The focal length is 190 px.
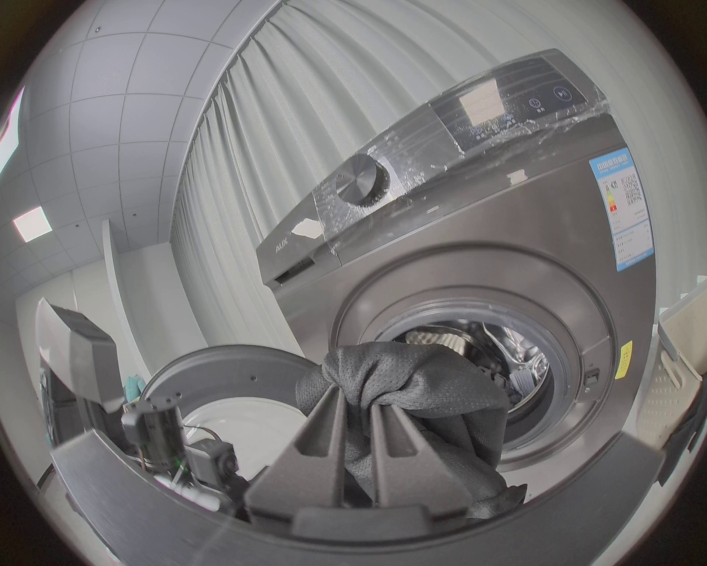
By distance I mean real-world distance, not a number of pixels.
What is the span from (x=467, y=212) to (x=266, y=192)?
1.171 m

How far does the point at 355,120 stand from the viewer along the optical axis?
2.265 feet

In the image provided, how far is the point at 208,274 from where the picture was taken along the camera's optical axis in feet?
6.456

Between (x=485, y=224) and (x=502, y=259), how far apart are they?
0.132 feet

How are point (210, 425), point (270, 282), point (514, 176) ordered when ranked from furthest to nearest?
point (270, 282) > point (210, 425) > point (514, 176)

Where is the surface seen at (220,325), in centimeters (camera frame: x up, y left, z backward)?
(-56.0, 175.9, -217.3)

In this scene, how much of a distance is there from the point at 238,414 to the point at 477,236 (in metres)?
0.408

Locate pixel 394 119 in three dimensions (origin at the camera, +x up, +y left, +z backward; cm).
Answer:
(63.3, -15.3, -59.5)

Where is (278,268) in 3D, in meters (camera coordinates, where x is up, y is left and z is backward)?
(0.026, 0.142, -0.340)

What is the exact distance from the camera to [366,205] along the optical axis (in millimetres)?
212

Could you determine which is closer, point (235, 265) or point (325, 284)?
point (325, 284)

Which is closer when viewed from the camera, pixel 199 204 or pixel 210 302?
pixel 199 204

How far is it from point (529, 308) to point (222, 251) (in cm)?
205.8

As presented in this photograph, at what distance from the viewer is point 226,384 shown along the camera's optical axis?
0.802 feet

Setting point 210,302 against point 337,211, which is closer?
point 337,211

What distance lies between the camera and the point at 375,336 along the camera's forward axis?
281 millimetres

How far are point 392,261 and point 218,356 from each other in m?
0.296

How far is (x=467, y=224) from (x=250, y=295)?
1.622 meters

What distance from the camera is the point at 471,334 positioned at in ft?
1.555

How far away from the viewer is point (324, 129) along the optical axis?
81.3 cm

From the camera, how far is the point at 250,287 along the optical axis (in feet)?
4.686

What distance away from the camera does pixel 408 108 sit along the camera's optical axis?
1.874ft

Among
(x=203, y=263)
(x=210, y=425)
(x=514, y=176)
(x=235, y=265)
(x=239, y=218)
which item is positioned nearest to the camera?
(x=514, y=176)
